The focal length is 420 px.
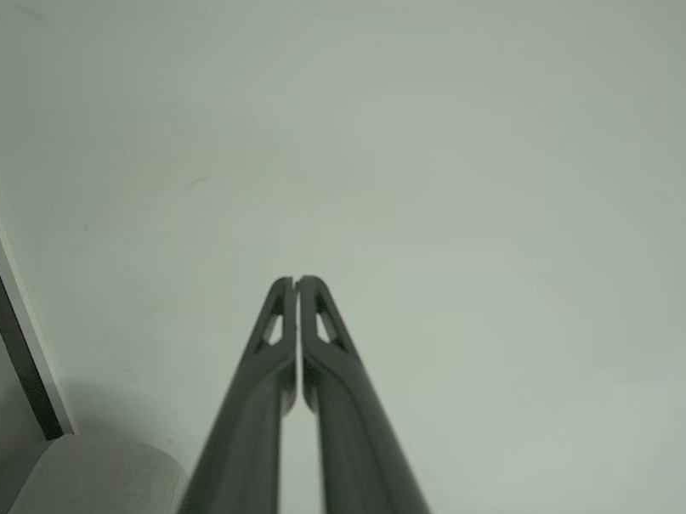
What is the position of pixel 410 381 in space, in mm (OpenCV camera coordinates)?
(121, 229, 779)

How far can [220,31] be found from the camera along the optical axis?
48.5 centimetres

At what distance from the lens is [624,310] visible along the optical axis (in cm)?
73.5

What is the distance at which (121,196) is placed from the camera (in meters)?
0.568

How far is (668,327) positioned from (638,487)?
440 millimetres

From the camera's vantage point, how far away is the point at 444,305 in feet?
2.319

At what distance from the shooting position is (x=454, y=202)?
0.623 metres

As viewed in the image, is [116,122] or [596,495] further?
[596,495]

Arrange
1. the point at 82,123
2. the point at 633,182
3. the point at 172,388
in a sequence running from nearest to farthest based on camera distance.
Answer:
the point at 82,123 < the point at 633,182 < the point at 172,388

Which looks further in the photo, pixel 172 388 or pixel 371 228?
pixel 172 388

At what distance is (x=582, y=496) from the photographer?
0.963 meters

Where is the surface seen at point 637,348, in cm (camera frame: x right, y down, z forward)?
(50.7, 15.9, 77.2)

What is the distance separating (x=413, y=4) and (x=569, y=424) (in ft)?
2.628

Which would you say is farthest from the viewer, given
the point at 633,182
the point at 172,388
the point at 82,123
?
the point at 172,388

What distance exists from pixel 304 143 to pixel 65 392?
665 millimetres

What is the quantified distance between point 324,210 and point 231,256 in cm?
16.0

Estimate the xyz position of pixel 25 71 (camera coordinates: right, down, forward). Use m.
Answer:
(-0.408, -0.242, 0.478)

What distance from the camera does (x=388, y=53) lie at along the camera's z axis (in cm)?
52.0

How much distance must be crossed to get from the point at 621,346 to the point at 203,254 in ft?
2.384

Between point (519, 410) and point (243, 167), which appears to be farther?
point (519, 410)

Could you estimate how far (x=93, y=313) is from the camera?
65.7cm

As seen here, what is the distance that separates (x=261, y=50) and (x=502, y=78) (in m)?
0.306

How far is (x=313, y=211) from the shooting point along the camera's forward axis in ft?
1.994
